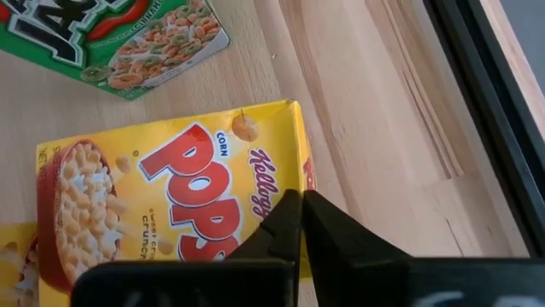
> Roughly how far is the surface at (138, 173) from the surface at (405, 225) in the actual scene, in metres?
approx 0.137 m
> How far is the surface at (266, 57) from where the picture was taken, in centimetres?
Close to 14.7 cm.
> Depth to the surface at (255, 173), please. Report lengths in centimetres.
It's 11.2 cm away.
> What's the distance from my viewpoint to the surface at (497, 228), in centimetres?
It's about 14.7 cm away.
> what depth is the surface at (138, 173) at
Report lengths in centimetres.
Its depth is about 11.6 cm.
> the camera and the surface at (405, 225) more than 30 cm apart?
no
